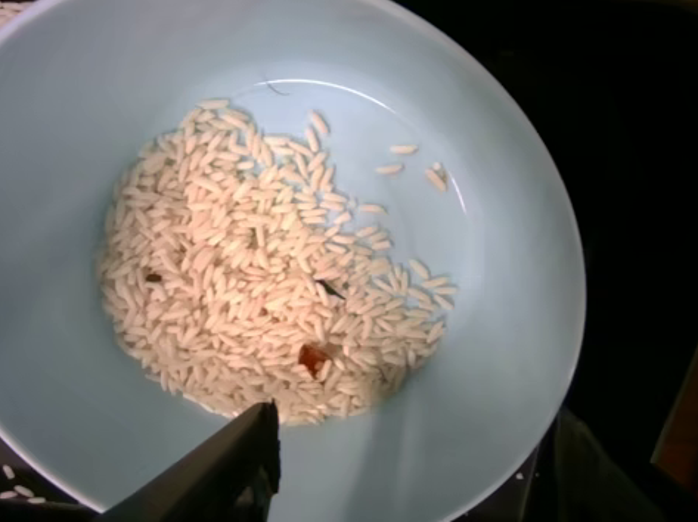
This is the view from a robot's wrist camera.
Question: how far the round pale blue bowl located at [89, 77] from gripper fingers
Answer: approximately 95 mm

